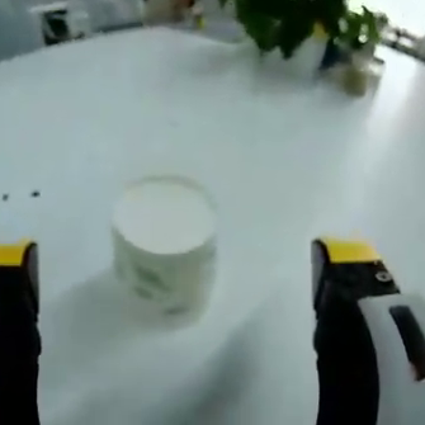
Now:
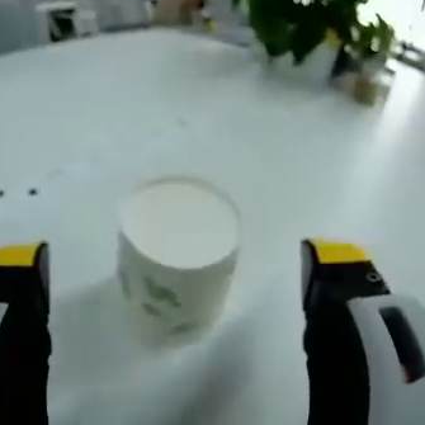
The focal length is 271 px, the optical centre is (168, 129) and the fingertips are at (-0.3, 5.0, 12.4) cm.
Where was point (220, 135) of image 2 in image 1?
[211, 132]
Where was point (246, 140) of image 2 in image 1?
[237, 136]
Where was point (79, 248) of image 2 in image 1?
[77, 245]
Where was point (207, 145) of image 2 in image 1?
[198, 142]
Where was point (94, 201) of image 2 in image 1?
[90, 200]
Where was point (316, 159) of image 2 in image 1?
[306, 152]
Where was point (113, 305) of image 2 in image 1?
[110, 296]
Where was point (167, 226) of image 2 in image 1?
[152, 219]
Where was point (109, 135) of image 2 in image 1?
[104, 137]
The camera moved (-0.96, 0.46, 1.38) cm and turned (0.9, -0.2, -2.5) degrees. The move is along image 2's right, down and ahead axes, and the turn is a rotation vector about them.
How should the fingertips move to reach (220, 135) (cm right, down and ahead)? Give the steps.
In image 1: (211, 132)
Lens distortion: small
Without the rotation = (211, 132) rotated by (-0.9, 0.2, 2.5) degrees = (212, 138)
Disparity in x = 212 − 220 = -8 px, too small to triangulate
Depth by eye ≈ 33.4 cm
Right of the camera = (x − centre x) × depth ÷ focal length = (220 − 168) × 33.4 ÷ 271 = 6.4 cm
Down from the camera = (y − centre y) × depth ÷ focal length = (135 − 129) × 33.4 ÷ 271 = 0.7 cm
Offset = (right, down, depth) − fingertips = (6.4, 0.7, 33.4) − (-0.3, 5.0, 12.4) = (6.7, -4.3, 21.0) cm
Would closing now pinch that exact spot? no
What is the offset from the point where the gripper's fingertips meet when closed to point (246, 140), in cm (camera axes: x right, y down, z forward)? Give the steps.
In image 1: (237, 136)
Lens distortion: too large to triangulate
Depth by eye ≈ 32.6 cm
Right of the camera ≈ 9.7 cm
Down from the camera ≈ 1.3 cm
Offset = (right, down, depth) − fingertips = (9.7, 1.3, 32.6) − (-0.3, 5.0, 12.4) = (10.0, -3.7, 20.2) cm
Would closing now pinch that exact spot? no
